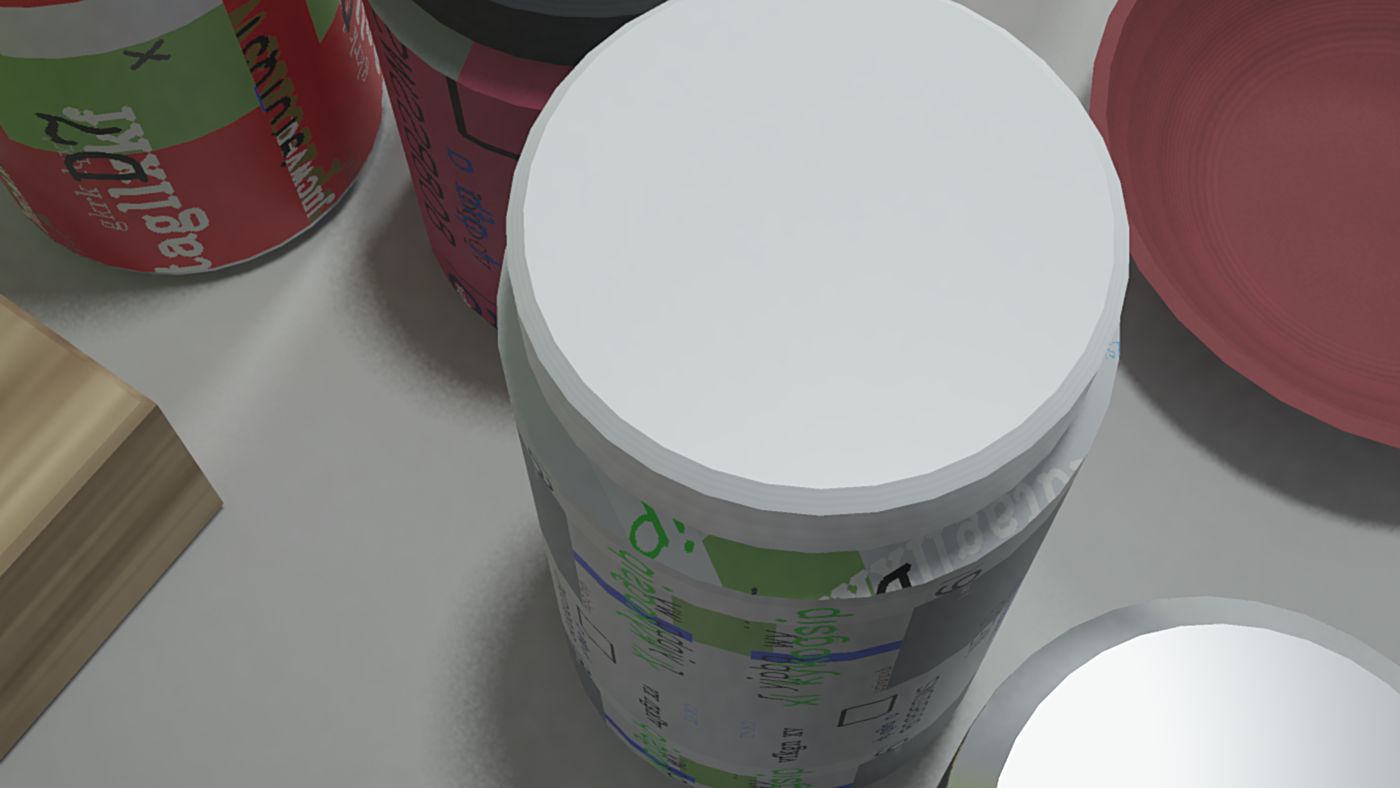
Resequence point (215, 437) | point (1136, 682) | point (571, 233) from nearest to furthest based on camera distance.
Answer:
point (1136, 682) → point (571, 233) → point (215, 437)

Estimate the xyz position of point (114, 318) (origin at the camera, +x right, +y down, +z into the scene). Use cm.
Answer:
(-10.7, -1.4, 32.9)

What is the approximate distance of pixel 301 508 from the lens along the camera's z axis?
31.3cm

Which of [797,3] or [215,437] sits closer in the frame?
[797,3]

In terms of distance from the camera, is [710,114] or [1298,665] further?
[710,114]

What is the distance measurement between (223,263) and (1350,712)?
0.226m

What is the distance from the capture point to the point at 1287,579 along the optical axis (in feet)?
1.010

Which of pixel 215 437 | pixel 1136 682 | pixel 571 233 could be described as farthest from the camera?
pixel 215 437

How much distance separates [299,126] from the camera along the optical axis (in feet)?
1.010

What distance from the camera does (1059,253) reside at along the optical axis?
0.185m

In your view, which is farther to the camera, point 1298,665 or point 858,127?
point 858,127

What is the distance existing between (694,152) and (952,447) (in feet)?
0.139

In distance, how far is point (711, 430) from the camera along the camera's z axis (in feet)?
0.580

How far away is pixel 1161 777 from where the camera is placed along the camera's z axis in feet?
0.524

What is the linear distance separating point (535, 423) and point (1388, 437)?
15.9cm

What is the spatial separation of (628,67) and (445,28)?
2.38 inches

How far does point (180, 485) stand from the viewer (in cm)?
29.5

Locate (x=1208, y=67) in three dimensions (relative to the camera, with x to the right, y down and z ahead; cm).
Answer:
(9.7, -6.2, 34.1)

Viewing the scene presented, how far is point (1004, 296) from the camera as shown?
0.600 ft

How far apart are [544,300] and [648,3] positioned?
63 millimetres

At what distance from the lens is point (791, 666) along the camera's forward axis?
214 mm

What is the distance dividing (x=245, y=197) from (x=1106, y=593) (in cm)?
16.3

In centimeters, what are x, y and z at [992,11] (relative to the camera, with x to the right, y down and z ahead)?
(5.8, -7.6, 35.7)
